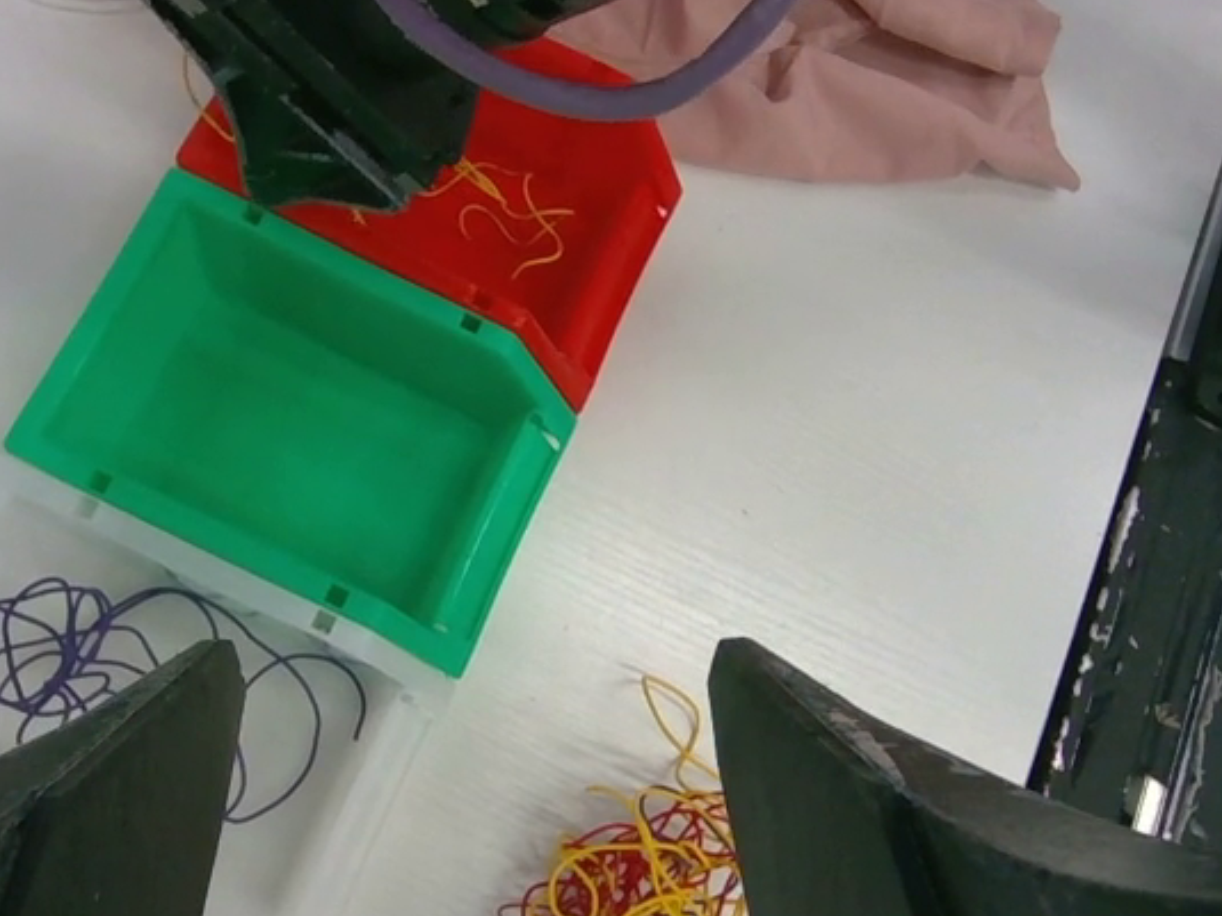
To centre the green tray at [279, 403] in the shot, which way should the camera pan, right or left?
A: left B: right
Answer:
A
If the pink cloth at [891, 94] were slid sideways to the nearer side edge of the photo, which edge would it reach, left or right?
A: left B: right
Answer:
B
